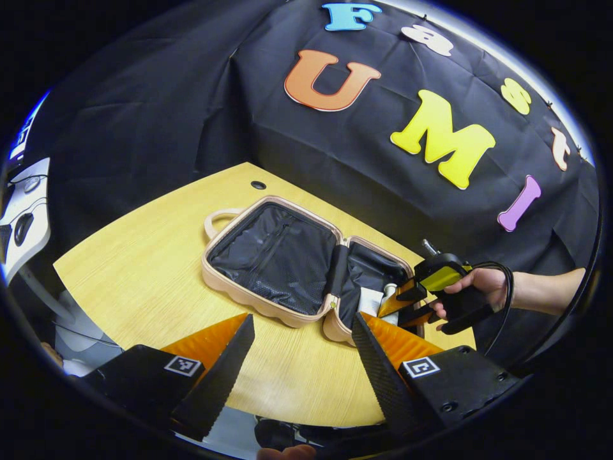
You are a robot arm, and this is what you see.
Question: what is distance between the spot at pixel (195, 183) and the spot at pixel (437, 200)
Give it in m. No need to be exact. Reply in plain English.
Answer: distance from the spot at pixel (195, 183) to the spot at pixel (437, 200) is roughly 0.77 m

Question: How far is the spot at pixel (373, 358) from me, looking through this camera? Give it in m. No need to be exact. Reply in plain English.
Answer: The distance between the lens and the spot at pixel (373, 358) is 0.09 m.

Question: Between the open suitcase at (259, 252) and the spot at pixel (195, 183), what's closest to the camera? Reply in plain English.
Answer: From the camera's viewpoint, the closer of the open suitcase at (259, 252) and the spot at pixel (195, 183) is the open suitcase at (259, 252).

Question: Tell me: the spot at pixel (169, 222) or the spot at pixel (316, 363), which is nearer the camera? Reply in plain English.
Answer: Looking at the spot at pixel (169, 222) and the spot at pixel (316, 363), the camera sits closer to the spot at pixel (316, 363).

Question: Find the distance between the spot at pixel (329, 148) and the open suitcase at (259, 252). Give it in m. No need to be exact. Reply in plain English.
Answer: From the spot at pixel (329, 148) to the open suitcase at (259, 252) it is 0.48 m.

Question: 0.4 m: is the spot at pixel (329, 148) farther than that from the camera?
Answer: Yep.

